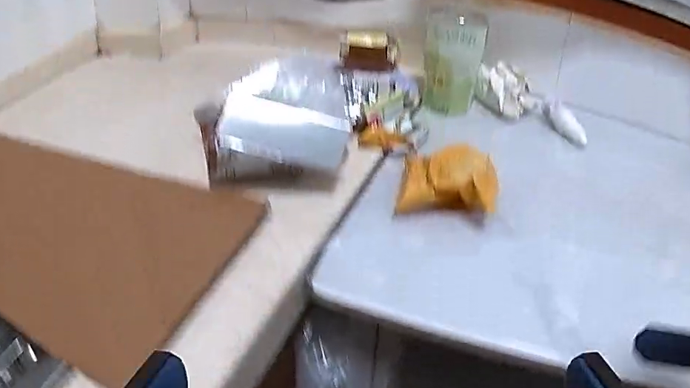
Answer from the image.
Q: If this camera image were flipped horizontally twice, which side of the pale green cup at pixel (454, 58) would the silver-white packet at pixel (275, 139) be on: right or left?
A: left
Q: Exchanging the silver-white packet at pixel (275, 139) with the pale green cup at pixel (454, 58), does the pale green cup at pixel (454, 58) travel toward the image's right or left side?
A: left
